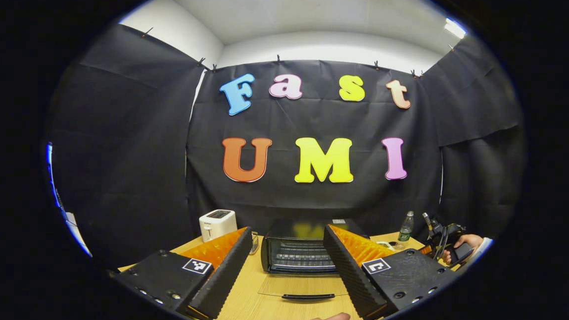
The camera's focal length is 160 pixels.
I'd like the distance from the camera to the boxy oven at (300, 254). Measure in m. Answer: Maybe 0.485 m.
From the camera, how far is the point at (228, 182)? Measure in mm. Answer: It's roughly 866 mm from the lens.
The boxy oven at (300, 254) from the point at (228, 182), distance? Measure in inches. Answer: roughly 23.3 in
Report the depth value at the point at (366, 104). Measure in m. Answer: Estimated at 0.887 m.
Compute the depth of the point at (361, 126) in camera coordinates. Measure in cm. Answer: I'd say 87.2 cm.
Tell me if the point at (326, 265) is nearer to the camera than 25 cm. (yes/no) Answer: no
